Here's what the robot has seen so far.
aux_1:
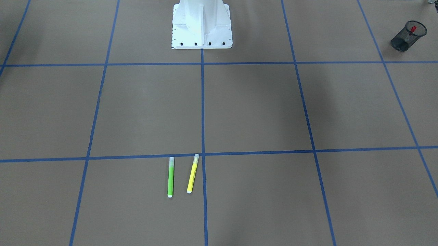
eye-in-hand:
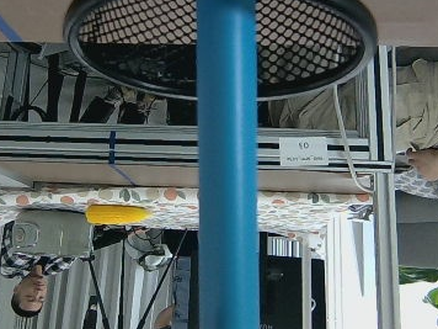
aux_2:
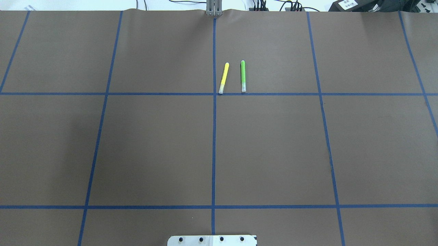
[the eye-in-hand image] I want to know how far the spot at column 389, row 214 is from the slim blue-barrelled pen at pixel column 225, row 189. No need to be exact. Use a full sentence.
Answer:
The estimated distance from the slim blue-barrelled pen at pixel column 225, row 189 to the spot at column 389, row 214 is 78 cm.
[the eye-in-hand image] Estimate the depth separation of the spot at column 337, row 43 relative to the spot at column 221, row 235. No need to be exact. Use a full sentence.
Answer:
Behind the spot at column 221, row 235, at a greater camera distance, sits the spot at column 337, row 43, by 5 cm.
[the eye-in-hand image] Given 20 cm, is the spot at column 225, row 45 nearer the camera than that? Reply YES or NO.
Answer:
YES
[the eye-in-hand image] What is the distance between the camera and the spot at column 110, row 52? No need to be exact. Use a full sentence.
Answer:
The distance between the lens and the spot at column 110, row 52 is 15 cm.
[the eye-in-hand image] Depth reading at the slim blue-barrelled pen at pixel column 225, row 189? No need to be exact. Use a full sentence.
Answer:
In camera coordinates, the slim blue-barrelled pen at pixel column 225, row 189 has a depth of 11 cm.
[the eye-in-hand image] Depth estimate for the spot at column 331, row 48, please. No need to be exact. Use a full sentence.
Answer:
The distance between the lens and the spot at column 331, row 48 is 16 cm.
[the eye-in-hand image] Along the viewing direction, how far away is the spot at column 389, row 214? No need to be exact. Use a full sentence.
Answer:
The z-distance from the camera to the spot at column 389, row 214 is 84 cm.
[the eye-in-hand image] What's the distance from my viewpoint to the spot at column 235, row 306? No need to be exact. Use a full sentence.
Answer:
Relative to the camera, the spot at column 235, row 306 sits at a depth of 11 cm.
